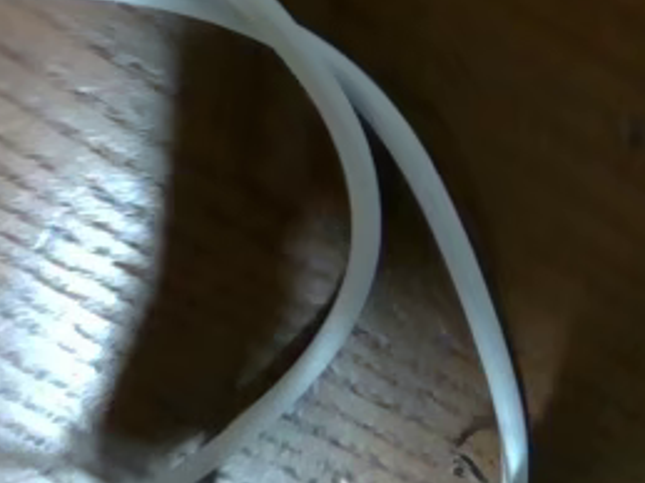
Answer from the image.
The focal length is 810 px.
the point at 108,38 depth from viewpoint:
0.08 meters
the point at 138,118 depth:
0.08 meters
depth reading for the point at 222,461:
0.10 meters
